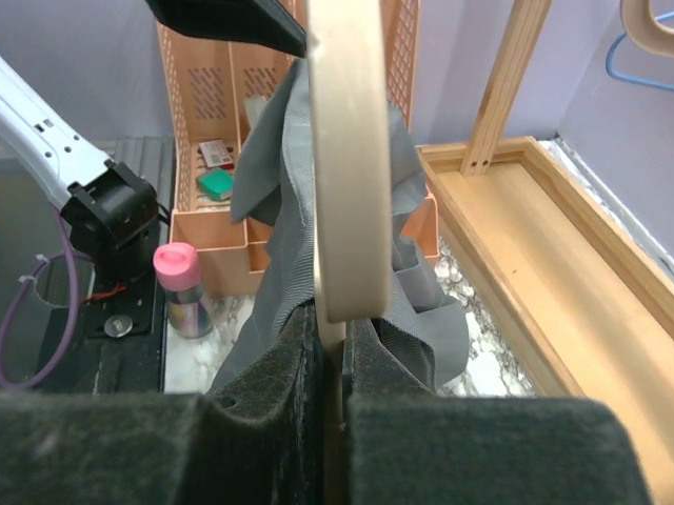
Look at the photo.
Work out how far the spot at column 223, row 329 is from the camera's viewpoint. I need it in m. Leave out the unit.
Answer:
0.54
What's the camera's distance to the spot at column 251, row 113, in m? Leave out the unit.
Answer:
0.69
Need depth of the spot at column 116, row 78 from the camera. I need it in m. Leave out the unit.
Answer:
0.69
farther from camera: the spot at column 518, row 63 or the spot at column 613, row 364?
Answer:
spot at column 518, row 63
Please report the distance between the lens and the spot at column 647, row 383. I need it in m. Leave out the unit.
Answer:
0.53
